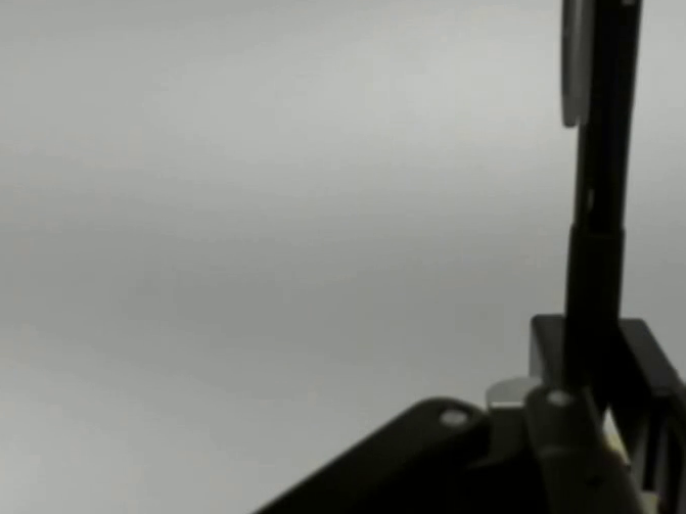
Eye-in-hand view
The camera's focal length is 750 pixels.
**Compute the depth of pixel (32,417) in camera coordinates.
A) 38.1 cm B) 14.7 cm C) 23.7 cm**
A) 38.1 cm

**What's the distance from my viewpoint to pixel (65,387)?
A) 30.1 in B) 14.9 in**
B) 14.9 in

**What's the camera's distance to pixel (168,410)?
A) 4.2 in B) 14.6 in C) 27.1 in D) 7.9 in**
B) 14.6 in

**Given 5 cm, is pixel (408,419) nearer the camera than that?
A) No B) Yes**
A) No

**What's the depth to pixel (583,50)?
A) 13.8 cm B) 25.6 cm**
A) 13.8 cm

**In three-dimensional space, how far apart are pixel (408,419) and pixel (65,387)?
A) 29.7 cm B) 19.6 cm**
A) 29.7 cm

